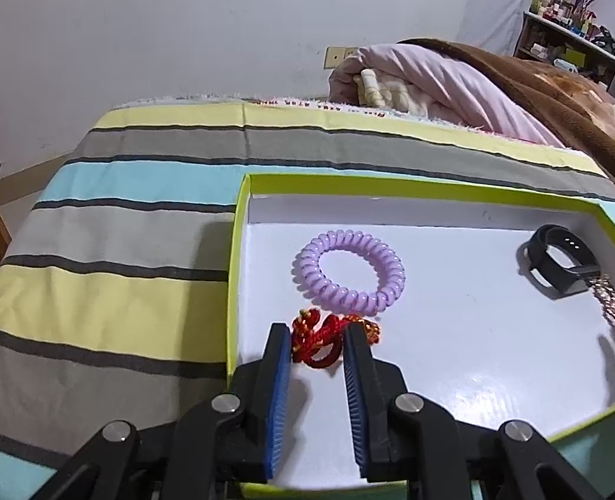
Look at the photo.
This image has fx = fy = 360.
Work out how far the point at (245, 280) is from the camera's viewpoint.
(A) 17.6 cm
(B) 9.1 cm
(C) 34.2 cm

A

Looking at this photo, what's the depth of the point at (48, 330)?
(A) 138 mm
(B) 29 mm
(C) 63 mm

A

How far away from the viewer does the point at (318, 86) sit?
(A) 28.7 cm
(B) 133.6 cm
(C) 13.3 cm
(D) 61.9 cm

B

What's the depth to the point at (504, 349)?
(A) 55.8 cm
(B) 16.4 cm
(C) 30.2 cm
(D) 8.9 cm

B

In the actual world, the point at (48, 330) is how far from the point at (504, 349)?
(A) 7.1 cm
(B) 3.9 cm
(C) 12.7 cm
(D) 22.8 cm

D

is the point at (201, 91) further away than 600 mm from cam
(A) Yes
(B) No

A

